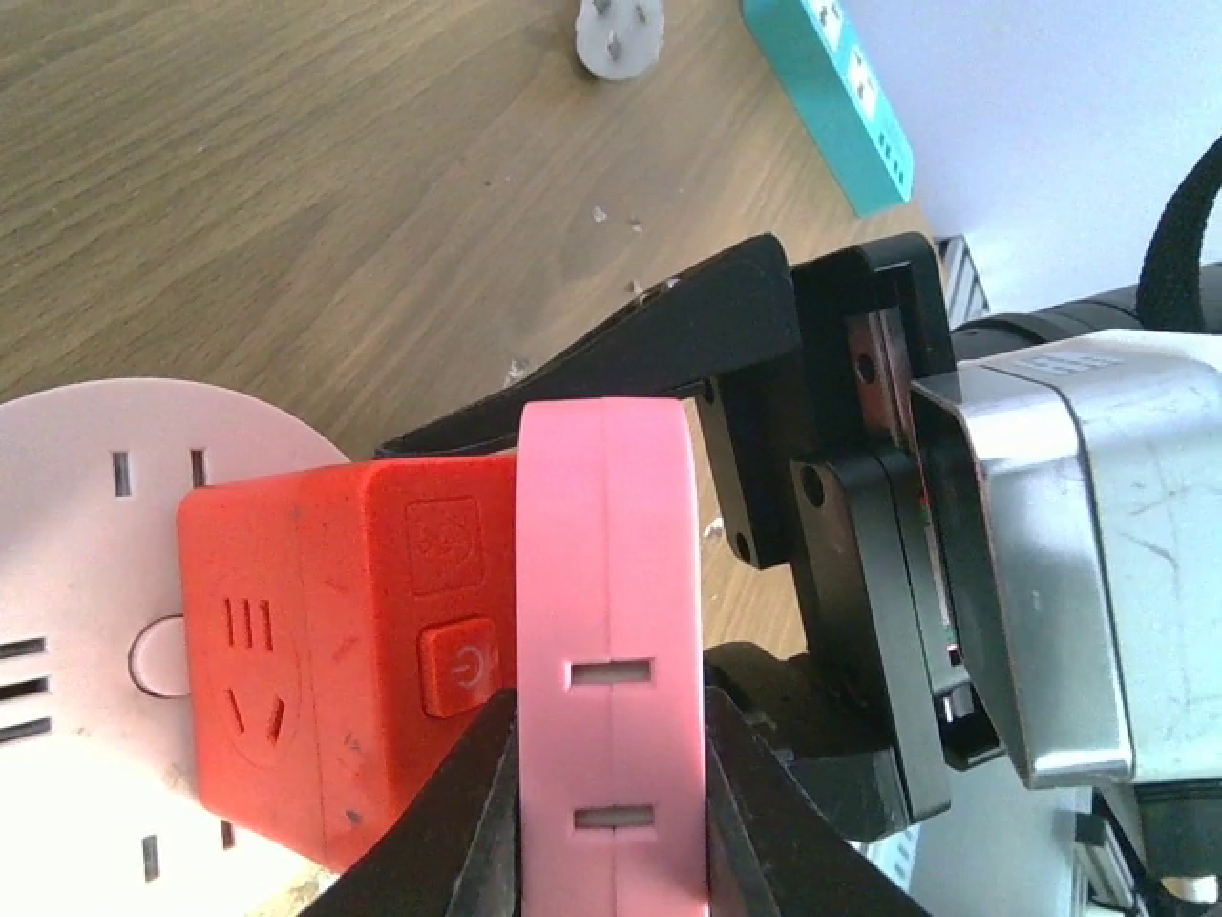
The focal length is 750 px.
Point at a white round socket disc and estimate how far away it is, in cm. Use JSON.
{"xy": [107, 831], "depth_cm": 12.7}
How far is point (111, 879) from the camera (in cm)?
12.7
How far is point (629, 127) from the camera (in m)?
0.31
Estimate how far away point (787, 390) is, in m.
0.14
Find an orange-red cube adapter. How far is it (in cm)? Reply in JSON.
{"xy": [350, 587], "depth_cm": 10.3}
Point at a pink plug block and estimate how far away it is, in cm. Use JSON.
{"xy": [608, 553], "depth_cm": 7.4}
